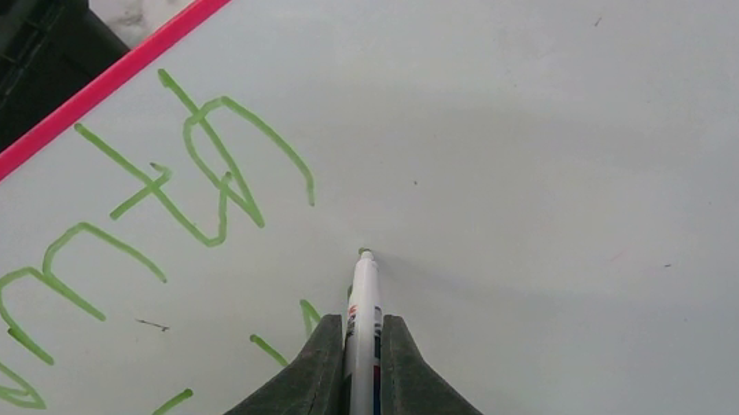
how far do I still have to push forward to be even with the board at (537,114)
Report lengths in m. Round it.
0.07
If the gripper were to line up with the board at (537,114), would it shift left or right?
right
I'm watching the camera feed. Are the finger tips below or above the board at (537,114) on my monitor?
below
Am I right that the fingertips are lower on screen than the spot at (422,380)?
no
